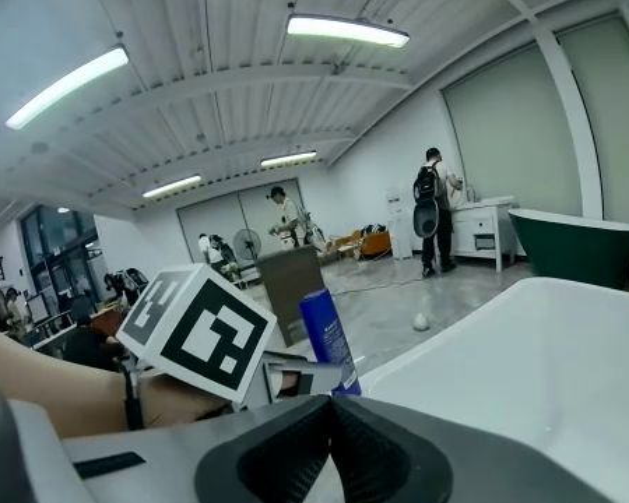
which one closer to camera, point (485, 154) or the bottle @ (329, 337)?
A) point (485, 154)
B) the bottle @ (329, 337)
B

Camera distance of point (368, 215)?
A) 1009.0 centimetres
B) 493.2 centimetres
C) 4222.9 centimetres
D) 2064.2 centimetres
B

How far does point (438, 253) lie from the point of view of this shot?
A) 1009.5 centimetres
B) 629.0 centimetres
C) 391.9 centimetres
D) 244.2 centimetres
D

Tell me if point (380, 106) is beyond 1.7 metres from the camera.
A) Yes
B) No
A

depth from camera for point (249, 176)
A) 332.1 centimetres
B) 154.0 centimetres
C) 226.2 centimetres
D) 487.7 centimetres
D

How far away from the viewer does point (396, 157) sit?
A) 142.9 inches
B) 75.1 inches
A

